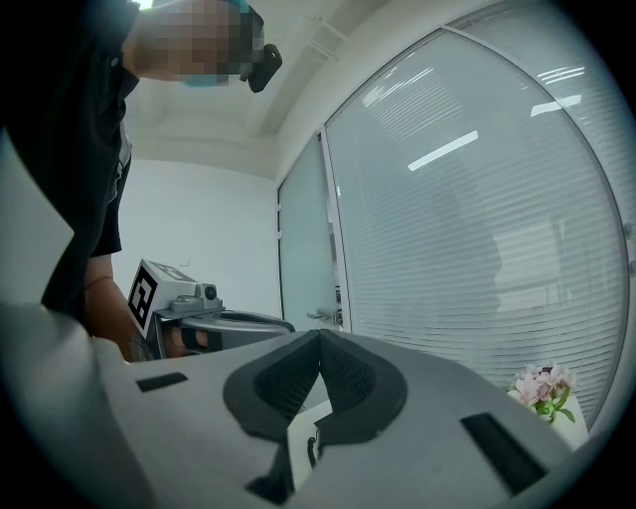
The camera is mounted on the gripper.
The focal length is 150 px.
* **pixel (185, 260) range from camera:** 108 cm
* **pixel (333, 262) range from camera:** 81 cm
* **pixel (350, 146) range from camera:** 76 cm
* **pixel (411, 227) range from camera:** 51 cm
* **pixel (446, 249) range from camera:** 41 cm
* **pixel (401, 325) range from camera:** 52 cm
